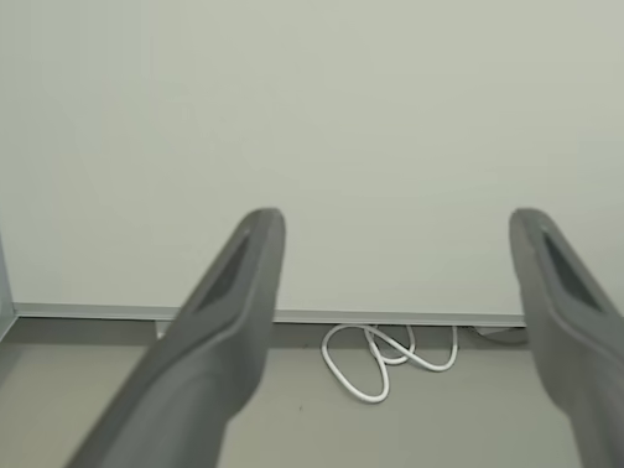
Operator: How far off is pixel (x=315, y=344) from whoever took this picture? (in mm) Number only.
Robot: 894
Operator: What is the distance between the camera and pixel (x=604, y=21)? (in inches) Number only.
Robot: 24.6
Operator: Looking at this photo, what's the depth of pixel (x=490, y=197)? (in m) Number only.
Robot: 0.739
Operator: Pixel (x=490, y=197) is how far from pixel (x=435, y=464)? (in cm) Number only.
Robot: 32.7
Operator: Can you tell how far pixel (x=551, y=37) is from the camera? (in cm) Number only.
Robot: 63.7
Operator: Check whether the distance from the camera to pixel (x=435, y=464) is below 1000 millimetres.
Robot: Yes.
